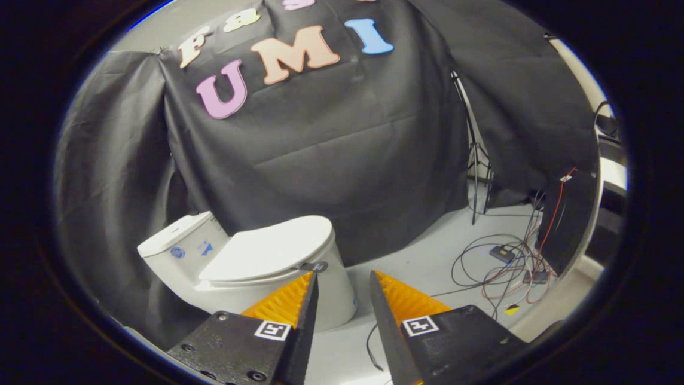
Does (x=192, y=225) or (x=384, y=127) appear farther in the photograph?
(x=384, y=127)

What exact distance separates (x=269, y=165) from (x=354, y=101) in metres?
0.45

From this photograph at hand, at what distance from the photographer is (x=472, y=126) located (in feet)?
2.49

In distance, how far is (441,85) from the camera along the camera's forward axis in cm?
69.8

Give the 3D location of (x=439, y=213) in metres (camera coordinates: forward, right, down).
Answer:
(0.915, 0.508, 0.130)

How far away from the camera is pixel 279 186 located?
75.2cm

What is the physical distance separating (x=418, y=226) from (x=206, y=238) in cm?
93.1

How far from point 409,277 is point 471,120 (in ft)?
3.00

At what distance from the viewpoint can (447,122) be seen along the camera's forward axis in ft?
2.56

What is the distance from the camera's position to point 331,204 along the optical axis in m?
0.78

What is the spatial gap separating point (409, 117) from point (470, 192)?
69.5 centimetres

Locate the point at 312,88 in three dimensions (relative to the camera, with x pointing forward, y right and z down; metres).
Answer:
(0.659, -0.121, -0.475)

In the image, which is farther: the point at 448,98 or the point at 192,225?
the point at 448,98

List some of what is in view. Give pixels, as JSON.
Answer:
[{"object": "toilet lid", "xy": [268, 247]}]

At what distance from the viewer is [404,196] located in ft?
2.64

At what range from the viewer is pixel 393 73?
0.64m

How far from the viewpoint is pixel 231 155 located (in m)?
0.71
